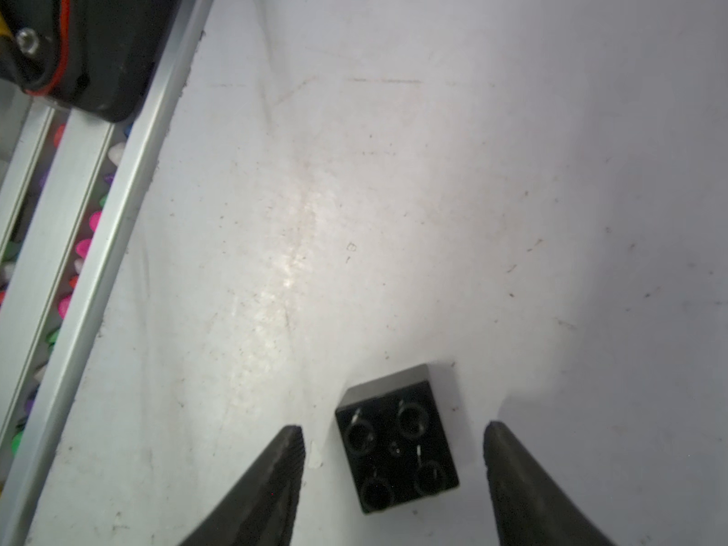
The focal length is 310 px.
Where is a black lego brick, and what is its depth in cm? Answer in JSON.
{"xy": [395, 439], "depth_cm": 9.6}
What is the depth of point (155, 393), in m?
0.12
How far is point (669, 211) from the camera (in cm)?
10.9
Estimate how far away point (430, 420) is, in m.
0.10
